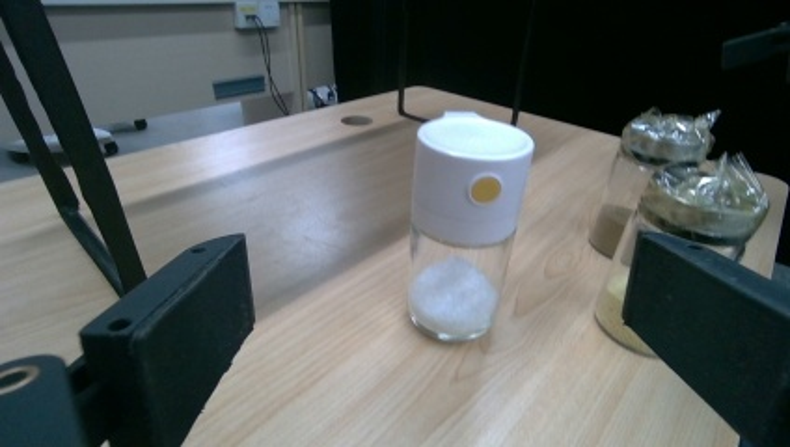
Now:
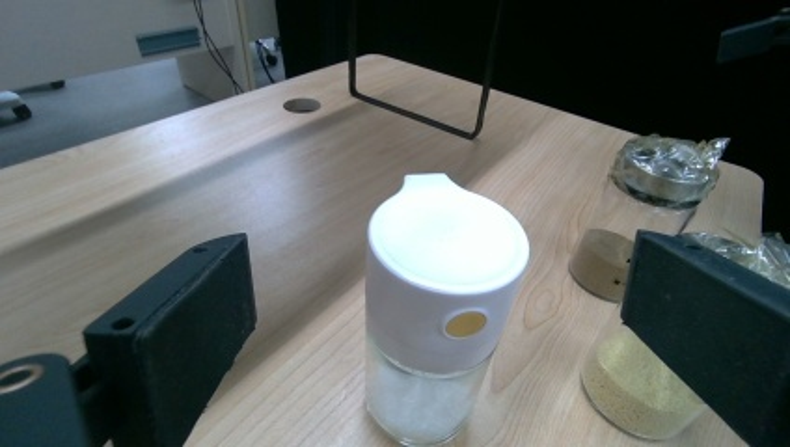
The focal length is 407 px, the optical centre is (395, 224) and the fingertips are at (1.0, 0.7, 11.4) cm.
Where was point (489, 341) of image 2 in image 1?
[506, 217]
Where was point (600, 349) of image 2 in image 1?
[610, 281]
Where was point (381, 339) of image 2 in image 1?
[421, 217]
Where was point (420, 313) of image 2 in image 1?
[451, 181]
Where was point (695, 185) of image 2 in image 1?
[690, 146]
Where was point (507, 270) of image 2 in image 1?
[517, 150]
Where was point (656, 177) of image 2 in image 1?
[656, 141]
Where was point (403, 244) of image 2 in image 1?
[440, 134]
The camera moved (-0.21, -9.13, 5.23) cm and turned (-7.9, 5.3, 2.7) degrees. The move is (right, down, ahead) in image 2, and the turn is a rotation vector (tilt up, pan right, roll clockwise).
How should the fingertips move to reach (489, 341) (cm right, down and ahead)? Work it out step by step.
Match in image 1: (506, 217)
Lens distortion: small
With the camera's turn undone = (506, 217) rotated by (7.9, -5.3, -2.7) degrees = (466, 157)
Parallax in y = 157 - 341 = -184 px
Pixels from centre = 157 - 224 = -67 px
Depth = (focal length * move down - pixels from centre * move ahead) / parallax = (407 * (-9.13) - (-67) * 5.23) / (-184) = (-3715.91 - (-350.41)) / (-184) = -3365.5 / (-184) = 18.3 cm
Right of the camera = (x - centre x) * depth / focal length = (489 - 395) * 18.3 / 407 = 4.2 cm
Down from the camera = (y - centre y) * depth / focal length = (341 - 224) * 18.3 / 407 = 5.3 cm
Offset = (right, down, depth) - fingertips = (4.2, 5.3, 18.3) - (1.0, 0.7, 11.4) = (3.2, 4.6, 6.9) cm
Between the fingers? no
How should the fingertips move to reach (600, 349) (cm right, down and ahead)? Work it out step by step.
Match in image 1: (610, 281)
Lens distortion: small
With the camera's turn undone = (610, 281) rotated by (7.9, -5.3, -2.7) degrees = (563, 214)
Parallax in y = 214 - 349 = -135 px
Pixels from centre = 214 - 224 = -10 px
Depth = (focal length * move down - pixels from centre * move ahead) / parallax = (407 * (-9.13) - (-10) * 5.23) / (-135) = (-3715.91 - (-52.3)) / (-135) = -3663.61 / (-135) = 27.1 cm
Right of the camera: about 13.8 cm
Down from the camera: about 8.4 cm
Offset = (right, down, depth) - fingertips = (13.8, 8.4, 27.1) - (1.0, 0.7, 11.4) = (12.8, 7.7, 15.7) cm
Between the fingers? no
